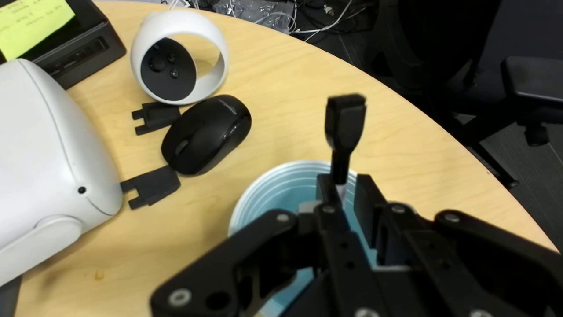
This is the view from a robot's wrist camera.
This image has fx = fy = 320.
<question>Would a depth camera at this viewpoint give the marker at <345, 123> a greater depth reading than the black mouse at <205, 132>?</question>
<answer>No</answer>
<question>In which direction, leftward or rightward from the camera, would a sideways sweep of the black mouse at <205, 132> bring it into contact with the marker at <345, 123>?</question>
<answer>Rightward</answer>
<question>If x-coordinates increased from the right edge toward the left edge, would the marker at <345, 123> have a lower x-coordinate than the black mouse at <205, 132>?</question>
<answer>Yes</answer>
